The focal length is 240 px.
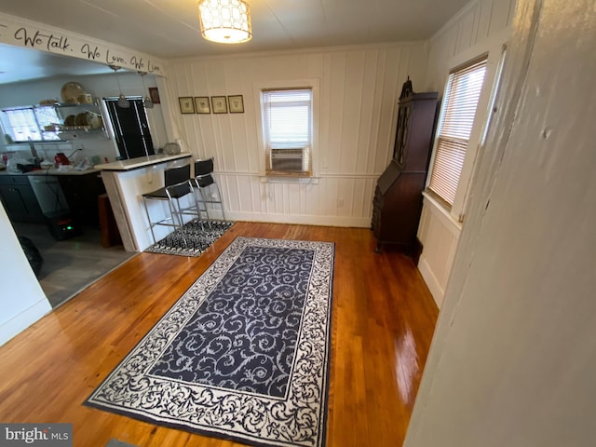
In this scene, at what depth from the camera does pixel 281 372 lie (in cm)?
151

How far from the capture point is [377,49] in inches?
108

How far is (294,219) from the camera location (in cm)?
369

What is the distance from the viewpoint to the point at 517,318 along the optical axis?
0.32 metres

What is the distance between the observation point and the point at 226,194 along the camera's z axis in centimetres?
379

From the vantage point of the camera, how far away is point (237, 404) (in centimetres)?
135

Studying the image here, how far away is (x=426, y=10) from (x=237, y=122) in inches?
92.7

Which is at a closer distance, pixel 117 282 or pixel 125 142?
pixel 117 282

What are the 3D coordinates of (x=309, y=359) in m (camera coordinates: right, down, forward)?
(0.08, 0.89, 1.58)

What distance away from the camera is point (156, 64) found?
10.3 ft

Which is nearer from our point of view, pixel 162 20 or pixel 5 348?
pixel 5 348

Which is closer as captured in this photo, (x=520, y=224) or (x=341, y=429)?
(x=520, y=224)

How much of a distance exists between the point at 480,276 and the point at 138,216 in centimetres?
333

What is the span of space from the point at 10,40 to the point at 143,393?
2.73m

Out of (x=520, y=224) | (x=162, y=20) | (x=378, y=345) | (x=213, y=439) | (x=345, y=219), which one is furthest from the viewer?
(x=345, y=219)

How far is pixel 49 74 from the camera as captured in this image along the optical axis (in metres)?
3.63

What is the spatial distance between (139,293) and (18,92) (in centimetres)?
482

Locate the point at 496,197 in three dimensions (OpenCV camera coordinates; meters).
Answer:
(0.30, -0.04, 0.37)

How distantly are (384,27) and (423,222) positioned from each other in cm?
191

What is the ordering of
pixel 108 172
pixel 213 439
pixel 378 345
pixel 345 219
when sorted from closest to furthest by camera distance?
pixel 213 439 → pixel 378 345 → pixel 108 172 → pixel 345 219

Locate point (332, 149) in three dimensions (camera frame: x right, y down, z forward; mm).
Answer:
(467, -991, 3242)

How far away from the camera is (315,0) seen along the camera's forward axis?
178 centimetres

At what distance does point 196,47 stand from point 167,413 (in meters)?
3.43
